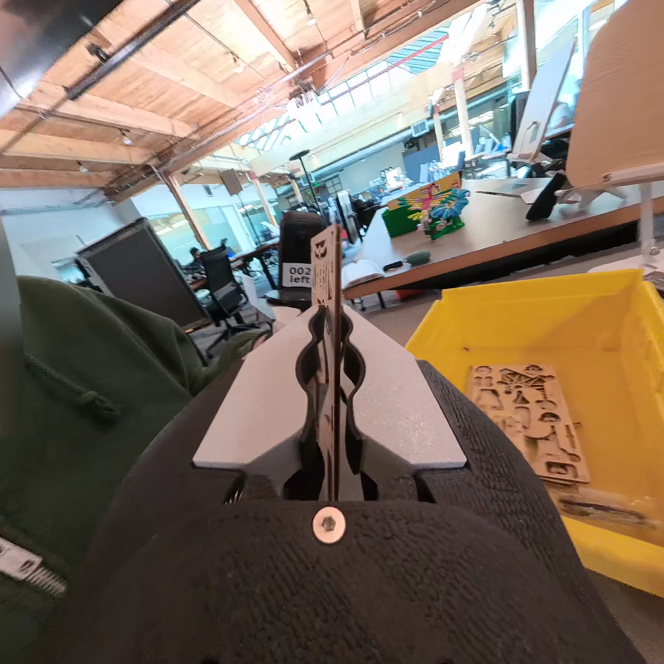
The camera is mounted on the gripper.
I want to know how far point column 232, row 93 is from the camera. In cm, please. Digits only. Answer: 497.0
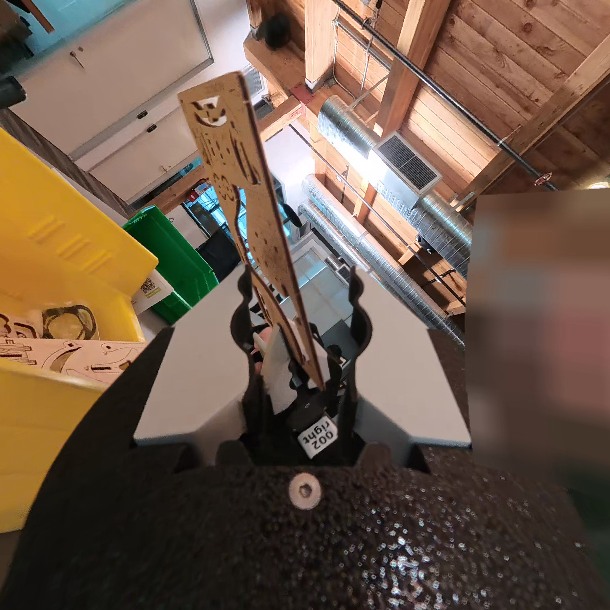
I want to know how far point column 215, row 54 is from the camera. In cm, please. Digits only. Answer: 376.8
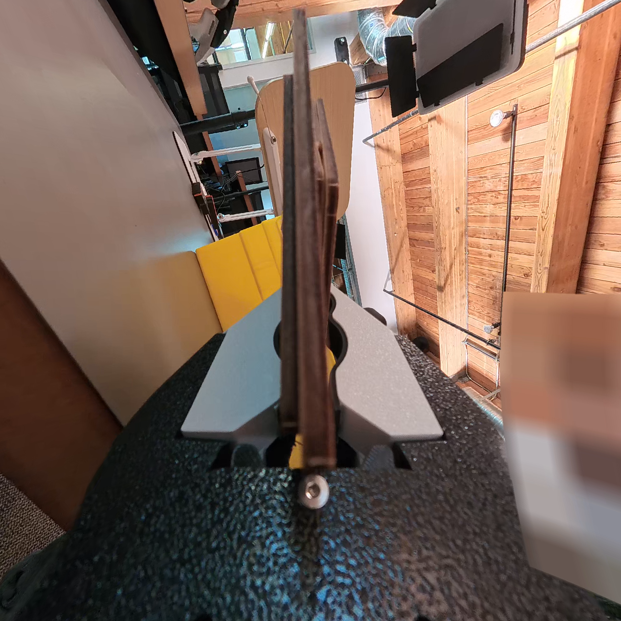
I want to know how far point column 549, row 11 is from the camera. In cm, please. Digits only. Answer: 195.3
